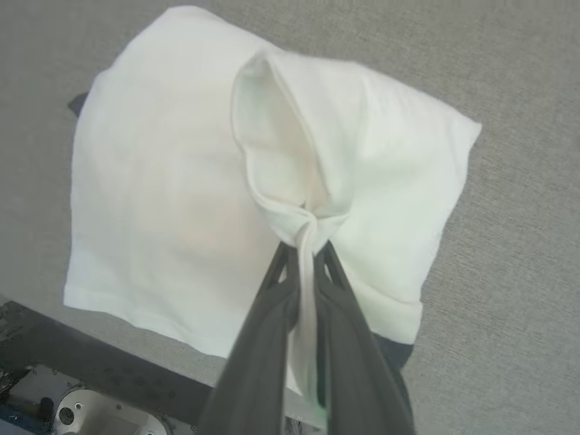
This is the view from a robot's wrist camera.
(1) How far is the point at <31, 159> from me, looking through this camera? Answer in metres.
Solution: Roughly 0.206 m
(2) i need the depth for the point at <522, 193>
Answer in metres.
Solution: Roughly 0.191 m
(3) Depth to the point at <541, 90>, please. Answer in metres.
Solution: Roughly 0.191 m
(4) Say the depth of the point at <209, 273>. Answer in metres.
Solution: Roughly 0.183 m
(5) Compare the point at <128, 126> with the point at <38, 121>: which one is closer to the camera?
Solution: The point at <128, 126>
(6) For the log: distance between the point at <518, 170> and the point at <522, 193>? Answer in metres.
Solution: Roughly 0.015 m
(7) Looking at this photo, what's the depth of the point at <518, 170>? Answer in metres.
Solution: Roughly 0.191 m
